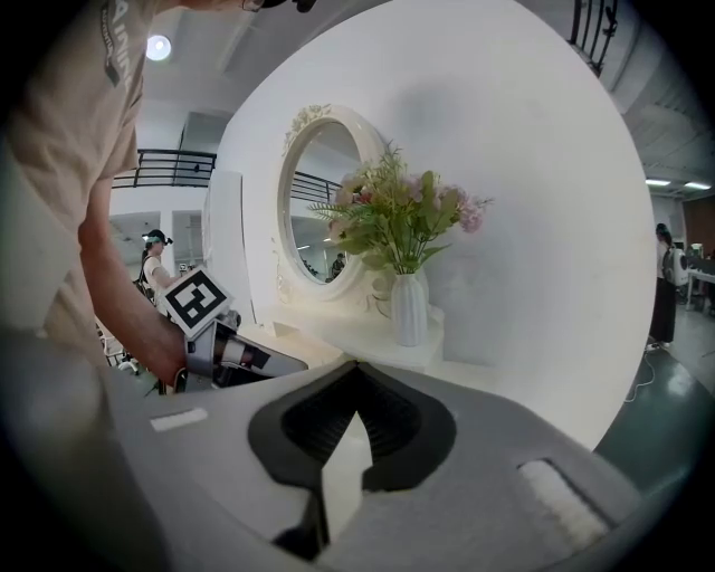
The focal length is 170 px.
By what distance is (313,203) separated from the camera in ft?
1.852

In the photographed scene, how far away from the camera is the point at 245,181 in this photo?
1.008 m

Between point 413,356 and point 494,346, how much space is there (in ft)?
0.647

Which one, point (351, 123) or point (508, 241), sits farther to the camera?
point (351, 123)

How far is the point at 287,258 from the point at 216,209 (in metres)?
0.908

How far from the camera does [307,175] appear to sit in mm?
565

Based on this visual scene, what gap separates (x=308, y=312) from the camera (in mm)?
594

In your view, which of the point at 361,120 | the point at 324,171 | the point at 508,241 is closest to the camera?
the point at 508,241

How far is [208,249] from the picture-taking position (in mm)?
1147

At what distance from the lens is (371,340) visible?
0.338 m

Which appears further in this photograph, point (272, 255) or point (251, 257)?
point (251, 257)

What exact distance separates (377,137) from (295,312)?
1.988 feet

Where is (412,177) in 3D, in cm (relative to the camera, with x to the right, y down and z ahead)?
(7.5, -14.1, 20.8)

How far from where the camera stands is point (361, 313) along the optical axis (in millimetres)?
441

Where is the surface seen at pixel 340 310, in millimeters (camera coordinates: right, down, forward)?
(-52, 90, 493)

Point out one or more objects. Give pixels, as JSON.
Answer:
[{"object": "free-standing white wall panel", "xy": [537, 201]}]

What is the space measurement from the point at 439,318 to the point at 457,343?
3.43 inches

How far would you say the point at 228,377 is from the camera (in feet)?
0.453
